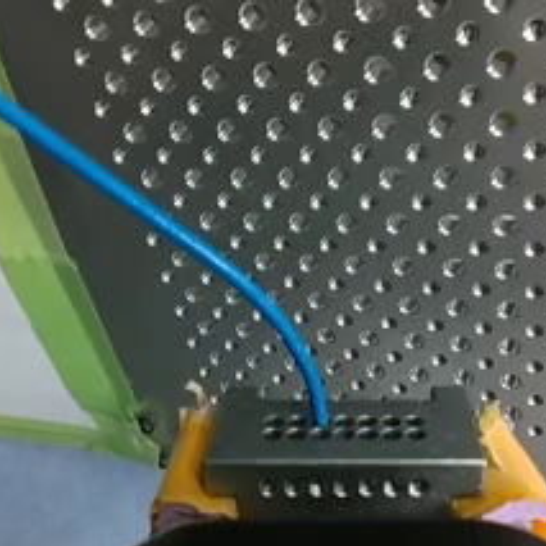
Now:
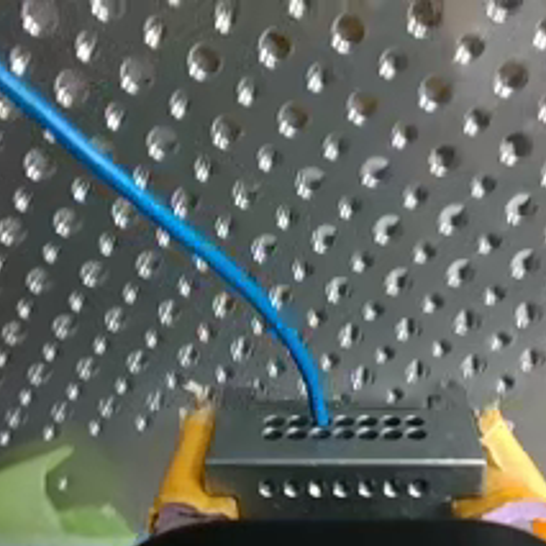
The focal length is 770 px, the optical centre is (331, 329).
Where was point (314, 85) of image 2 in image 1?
out of view
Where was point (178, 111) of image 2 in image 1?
[528, 202]
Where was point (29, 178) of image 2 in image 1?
[387, 229]
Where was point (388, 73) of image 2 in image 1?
out of view
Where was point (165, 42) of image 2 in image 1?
[539, 154]
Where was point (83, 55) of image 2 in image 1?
[468, 152]
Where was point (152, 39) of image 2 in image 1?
[530, 150]
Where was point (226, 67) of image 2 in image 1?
out of view
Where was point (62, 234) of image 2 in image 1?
[396, 272]
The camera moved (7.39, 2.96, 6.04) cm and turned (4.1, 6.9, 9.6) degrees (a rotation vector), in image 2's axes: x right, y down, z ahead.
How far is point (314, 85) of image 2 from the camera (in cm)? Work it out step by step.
Match in image 1: out of view, so can't triangulate
Estimated depth ≈ 21.5 cm
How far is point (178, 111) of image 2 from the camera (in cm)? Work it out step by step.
Match in image 1: (528, 202)
Lens distortion: small
Corrected for the turn = (528, 202) rotated by (-4.1, -6.9, -9.6) degrees = (412, 238)
Disparity in x = 412 − 178 = 234 px
Pixels from centre = 412 − 331 = 81 px
Depth = (focal length × move right − pixels from centre × move ahead) ÷ disparity = (770 × 7.39 − 81 × 6.04) ÷ 234 = (5690.3 − 489.24) ÷ 234 = 5201.06 ÷ 234 = 22.2 cm
